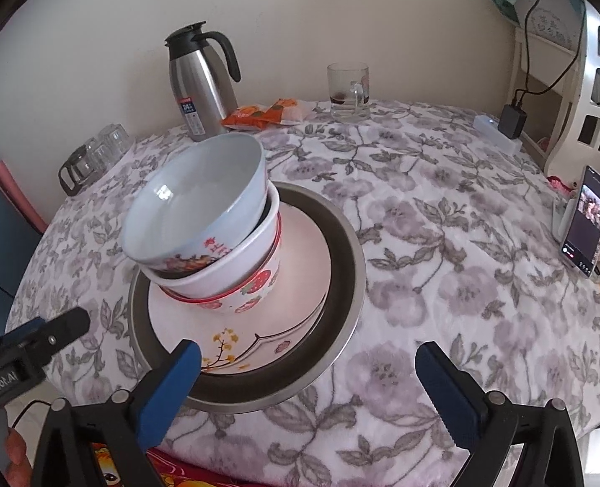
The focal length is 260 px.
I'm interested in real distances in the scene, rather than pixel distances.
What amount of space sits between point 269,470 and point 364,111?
0.571 metres

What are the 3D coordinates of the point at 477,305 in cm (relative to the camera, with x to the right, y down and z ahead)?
(18.6, 6.1, 21.9)

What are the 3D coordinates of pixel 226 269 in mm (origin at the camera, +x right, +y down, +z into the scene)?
(-43, 15, 146)

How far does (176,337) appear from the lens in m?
0.198

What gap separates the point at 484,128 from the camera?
401 millimetres

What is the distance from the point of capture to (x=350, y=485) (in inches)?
5.44

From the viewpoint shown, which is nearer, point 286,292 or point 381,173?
point 286,292

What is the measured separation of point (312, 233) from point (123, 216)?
0.393m

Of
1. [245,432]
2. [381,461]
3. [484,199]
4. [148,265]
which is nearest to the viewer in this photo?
[148,265]

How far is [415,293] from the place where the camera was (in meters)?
0.241

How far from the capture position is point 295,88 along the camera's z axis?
568 mm

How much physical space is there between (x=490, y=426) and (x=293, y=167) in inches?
15.62

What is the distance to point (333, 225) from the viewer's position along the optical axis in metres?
0.231

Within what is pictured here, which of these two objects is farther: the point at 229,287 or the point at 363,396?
the point at 363,396

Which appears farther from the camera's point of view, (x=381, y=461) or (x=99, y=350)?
(x=99, y=350)

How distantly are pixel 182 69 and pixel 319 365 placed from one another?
562mm

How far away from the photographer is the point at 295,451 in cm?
16.6

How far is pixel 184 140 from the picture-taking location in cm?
55.4

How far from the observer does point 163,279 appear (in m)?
0.138

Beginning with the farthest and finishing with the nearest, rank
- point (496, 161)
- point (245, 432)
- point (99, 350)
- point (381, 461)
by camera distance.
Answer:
point (496, 161)
point (99, 350)
point (245, 432)
point (381, 461)

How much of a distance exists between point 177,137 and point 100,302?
46.2cm

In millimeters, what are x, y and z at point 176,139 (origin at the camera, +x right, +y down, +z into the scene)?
(-316, -273, 571)

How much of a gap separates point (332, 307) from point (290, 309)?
0.042 m
